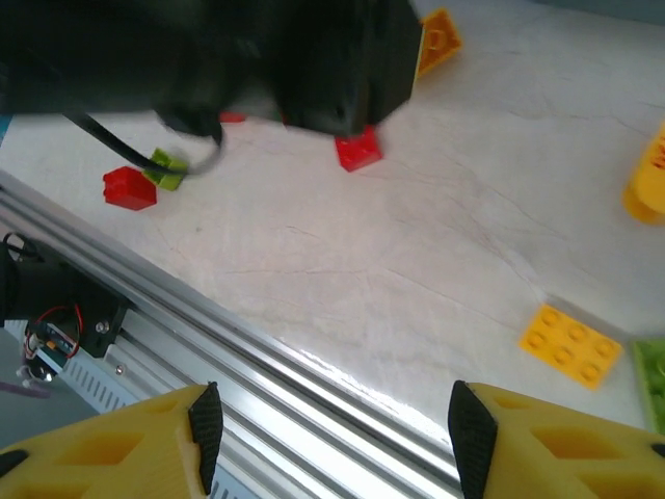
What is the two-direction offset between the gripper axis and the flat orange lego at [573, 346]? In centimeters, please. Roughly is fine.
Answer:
You'd move 14 cm right and 9 cm down.
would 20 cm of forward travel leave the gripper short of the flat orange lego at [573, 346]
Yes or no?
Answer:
no
